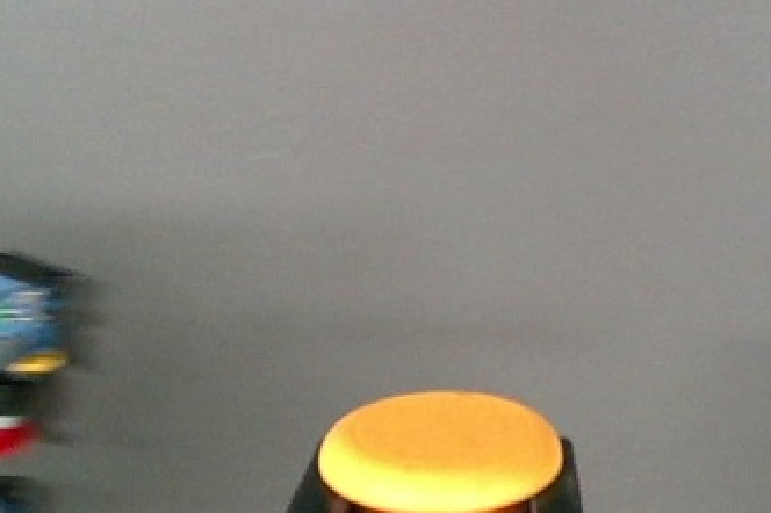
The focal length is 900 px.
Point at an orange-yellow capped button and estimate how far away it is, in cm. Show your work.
Location: (442, 458)
Edges: (319, 452), (558, 474)
Size in the image = sqrt((558 - 319)**2 + (474 - 452)**2) = 240 px
True size ~ 3.8 cm
Distance from the camera = focal length * true size / size in the image = 900 * 3.8 / 240 = 14.2 cm
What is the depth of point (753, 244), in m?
0.347
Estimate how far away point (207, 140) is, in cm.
36.1
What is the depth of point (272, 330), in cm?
37.2
